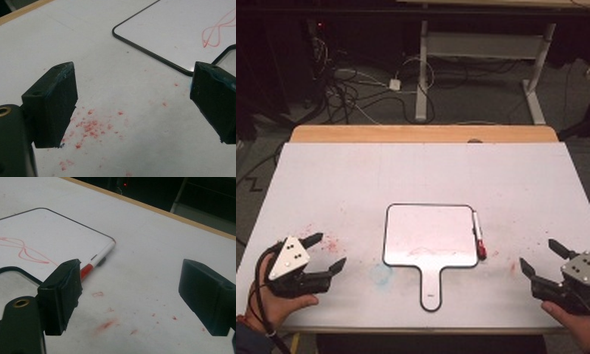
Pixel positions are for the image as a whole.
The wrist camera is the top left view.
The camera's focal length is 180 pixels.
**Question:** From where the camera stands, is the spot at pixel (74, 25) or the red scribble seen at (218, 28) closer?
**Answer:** The red scribble seen at (218, 28)

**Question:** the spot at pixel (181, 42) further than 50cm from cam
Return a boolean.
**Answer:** False

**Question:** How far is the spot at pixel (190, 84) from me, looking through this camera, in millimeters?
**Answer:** 186mm

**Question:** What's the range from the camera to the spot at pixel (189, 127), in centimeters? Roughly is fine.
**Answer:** 16cm

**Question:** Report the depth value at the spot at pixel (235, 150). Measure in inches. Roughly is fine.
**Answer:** 5in

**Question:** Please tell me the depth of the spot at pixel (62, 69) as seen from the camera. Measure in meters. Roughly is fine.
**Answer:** 0.10m

